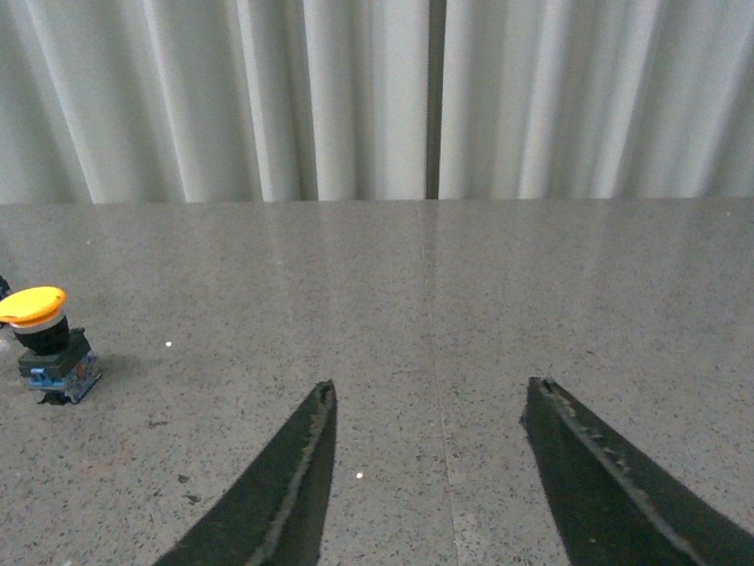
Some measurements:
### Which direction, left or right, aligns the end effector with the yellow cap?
left

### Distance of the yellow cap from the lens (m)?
0.296

